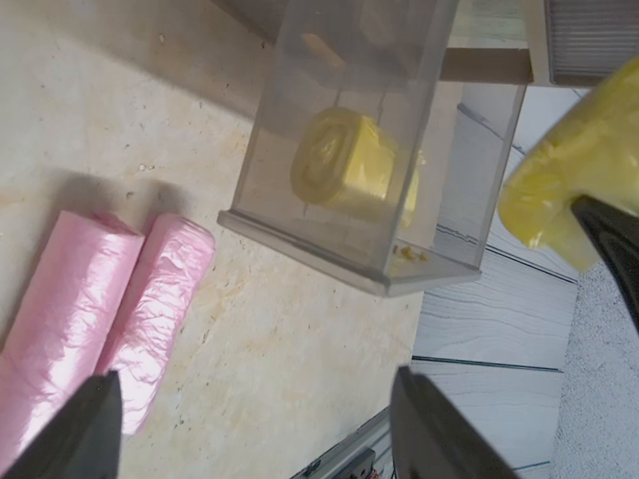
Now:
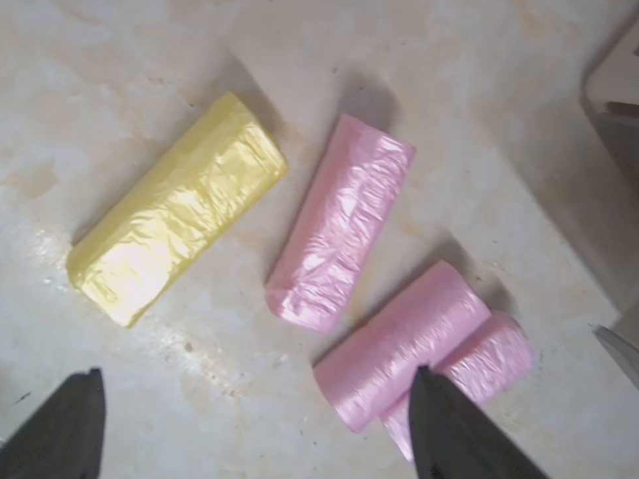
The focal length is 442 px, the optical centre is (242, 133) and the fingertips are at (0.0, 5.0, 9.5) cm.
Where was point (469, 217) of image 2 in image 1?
[78, 137]
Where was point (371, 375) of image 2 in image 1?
[30, 409]
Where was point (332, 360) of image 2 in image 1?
out of view
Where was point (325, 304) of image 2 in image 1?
out of view
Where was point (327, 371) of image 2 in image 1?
out of view
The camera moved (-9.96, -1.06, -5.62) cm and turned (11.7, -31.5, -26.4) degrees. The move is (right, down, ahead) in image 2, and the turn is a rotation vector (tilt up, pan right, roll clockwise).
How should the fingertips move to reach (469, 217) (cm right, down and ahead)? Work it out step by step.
Match in image 1: (78, 137)
Lens distortion: small
Without the rotation = (78, 137) rotated by (-11.7, 31.5, 26.4) degrees = (315, 209)
Parallax in x = 315 - 469 = -154 px
Pixels from centre = 315 - 242 = 73 px
Depth = (focal length * move right - pixels from centre * move ahead) / parallax = (442 * (-9.96) - 73 * (-5.62)) / (-154) = (-4402.32 - (-410.26)) / (-154) = -3992.06 / (-154) = 25.9 cm
Right of the camera ≈ 13.2 cm
Down from the camera ≈ 4.5 cm
From the fingertips = (right, down, depth) - fingertips = (13.2, 4.5, 25.9) - (0.0, 5.0, 9.5) = (13.2, -0.5, 16.4) cm
Is that point where the fingertips would close? no
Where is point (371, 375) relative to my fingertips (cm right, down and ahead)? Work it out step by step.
Match in image 1: (30, 409)
Lens distortion: small
Without the rotation = (30, 409) rotated by (-11.7, 31.5, 26.4) degrees = (158, 417)
Parallax in x = 158 - 371 = -213 px
Pixels from centre = 158 - 242 = -84 px
Depth = (focal length * move right - pixels from centre * move ahead) / parallax = (442 * (-9.96) - (-84) * (-5.62)) / (-213) = (-4402.32 - 472.08) / (-213) = -4874.4 / (-213) = 22.9 cm
Right of the camera ≈ 6.6 cm
Down from the camera ≈ 11.7 cm
From the fingertips = (right, down, depth) - fingertips = (6.6, 11.7, 22.9) - (0.0, 5.0, 9.5) = (6.6, 6.7, 13.4) cm
Is that point where the fingertips would close? no
